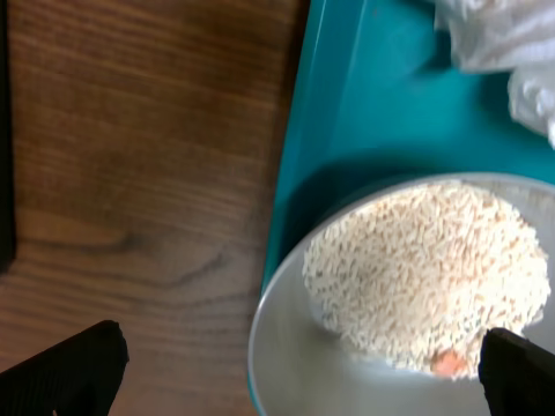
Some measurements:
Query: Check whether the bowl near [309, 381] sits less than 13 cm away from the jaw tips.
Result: yes
